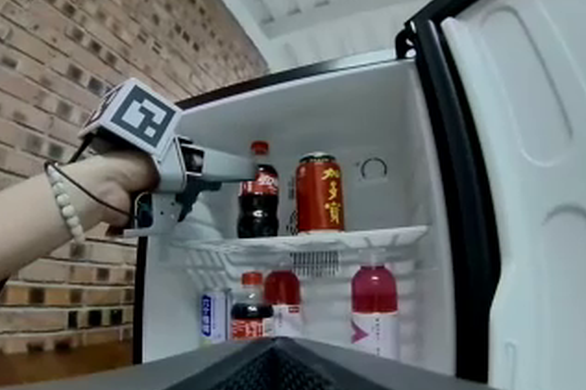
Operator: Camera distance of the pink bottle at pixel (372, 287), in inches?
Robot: approximately 14.1 inches
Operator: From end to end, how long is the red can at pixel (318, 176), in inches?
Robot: approximately 4.1 inches
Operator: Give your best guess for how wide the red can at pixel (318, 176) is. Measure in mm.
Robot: approximately 62 millimeters
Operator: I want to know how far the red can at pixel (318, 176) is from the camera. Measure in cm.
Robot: approximately 37.0 centimeters
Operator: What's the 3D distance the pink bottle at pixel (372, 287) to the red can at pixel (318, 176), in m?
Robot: approximately 0.166 meters
